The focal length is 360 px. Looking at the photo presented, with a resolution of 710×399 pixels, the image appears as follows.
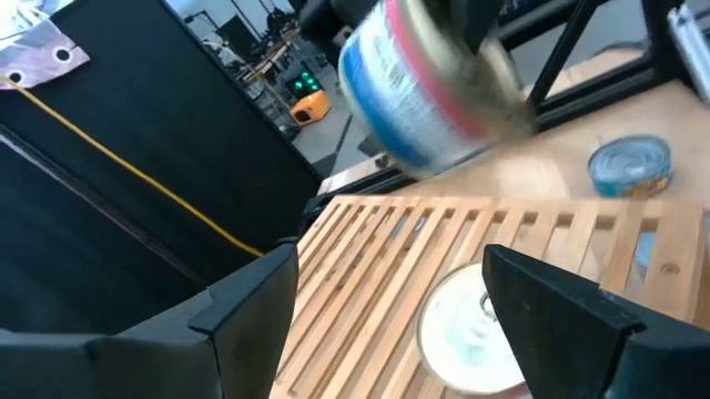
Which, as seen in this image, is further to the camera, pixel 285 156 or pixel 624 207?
pixel 285 156

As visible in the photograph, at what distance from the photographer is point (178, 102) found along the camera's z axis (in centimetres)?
161.7

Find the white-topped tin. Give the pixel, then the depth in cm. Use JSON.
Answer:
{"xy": [466, 330], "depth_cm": 21.0}

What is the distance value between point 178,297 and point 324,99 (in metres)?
3.469

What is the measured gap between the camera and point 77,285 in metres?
1.205

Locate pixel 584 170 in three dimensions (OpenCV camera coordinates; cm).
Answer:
(33.0, -4.8, 52.0)

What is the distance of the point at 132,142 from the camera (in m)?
1.534

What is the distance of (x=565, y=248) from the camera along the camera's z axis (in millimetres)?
259

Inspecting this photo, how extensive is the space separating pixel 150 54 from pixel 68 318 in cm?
109.4

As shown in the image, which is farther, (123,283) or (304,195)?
(304,195)

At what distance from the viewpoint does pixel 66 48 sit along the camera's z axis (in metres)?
1.457

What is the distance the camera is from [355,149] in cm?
327.9

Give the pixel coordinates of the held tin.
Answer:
(427, 82)

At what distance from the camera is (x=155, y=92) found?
1.563 m

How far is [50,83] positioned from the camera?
1378mm

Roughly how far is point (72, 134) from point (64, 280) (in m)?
0.657

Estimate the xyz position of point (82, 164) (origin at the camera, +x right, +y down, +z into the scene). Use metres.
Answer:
(-1.171, -0.163, 1.512)

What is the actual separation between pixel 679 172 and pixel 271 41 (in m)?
5.168

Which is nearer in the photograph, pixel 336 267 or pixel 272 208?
pixel 336 267
